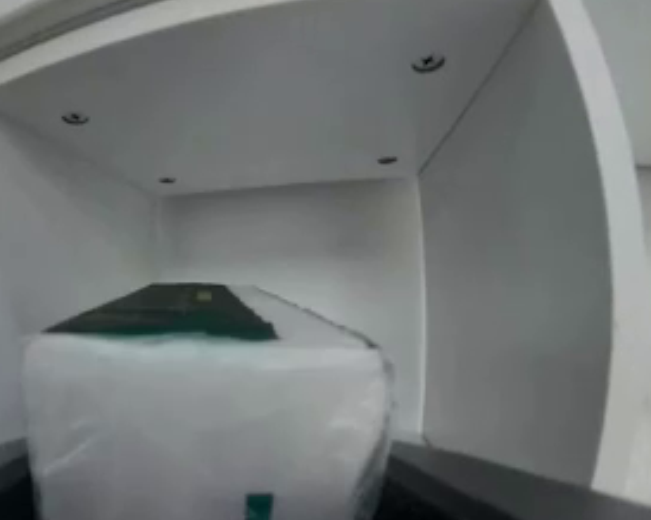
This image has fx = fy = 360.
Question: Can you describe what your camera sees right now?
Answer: I see the inside of a white, open compartment with a few dark screw fittings in its top panel. In front of me is a bulky white pack wrapped in clear plastic, with a dark green patch on top. Dark shapes are visible along the bottom of the view.

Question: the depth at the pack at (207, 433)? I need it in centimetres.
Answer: 5.4

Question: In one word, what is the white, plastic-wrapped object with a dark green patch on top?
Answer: Pack

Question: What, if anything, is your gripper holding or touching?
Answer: Apparently a white plastic-wrapped pack

